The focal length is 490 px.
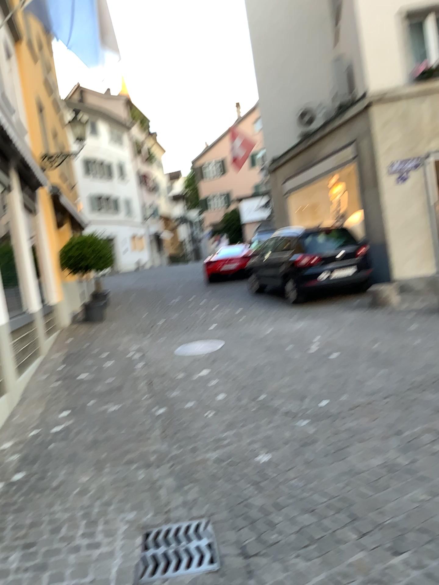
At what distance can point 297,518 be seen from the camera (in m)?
2.54

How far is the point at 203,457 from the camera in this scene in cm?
349

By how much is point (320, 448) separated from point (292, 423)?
0.56m

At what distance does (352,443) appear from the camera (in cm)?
340

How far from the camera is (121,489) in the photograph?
10.4 ft

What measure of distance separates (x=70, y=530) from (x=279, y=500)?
3.86ft

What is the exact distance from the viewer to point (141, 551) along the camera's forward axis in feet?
8.15

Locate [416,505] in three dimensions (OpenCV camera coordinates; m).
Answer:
(1.04, 1.15, 2.55)

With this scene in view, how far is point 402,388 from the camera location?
441cm

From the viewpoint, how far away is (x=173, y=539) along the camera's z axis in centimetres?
256

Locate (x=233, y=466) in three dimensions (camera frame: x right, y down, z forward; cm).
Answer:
(10, 122, 328)

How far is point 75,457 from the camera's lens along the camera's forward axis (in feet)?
12.3

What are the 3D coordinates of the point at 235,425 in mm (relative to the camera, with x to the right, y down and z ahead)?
(142, 1156, 4039)

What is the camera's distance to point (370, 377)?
4852 millimetres
